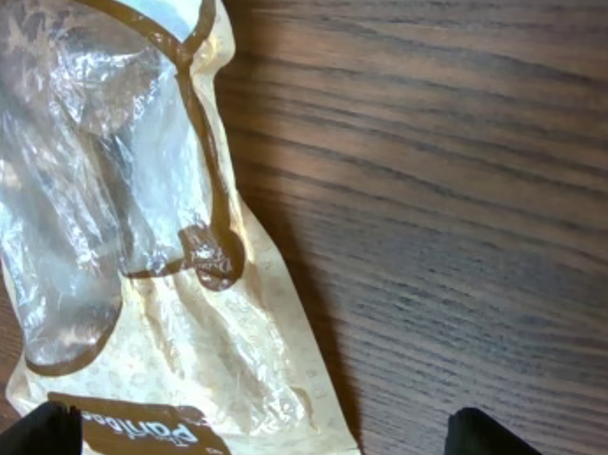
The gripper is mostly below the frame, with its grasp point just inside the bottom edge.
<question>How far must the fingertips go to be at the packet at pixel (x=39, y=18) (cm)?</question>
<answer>Around 11.9 cm to the packet at pixel (x=39, y=18).</answer>
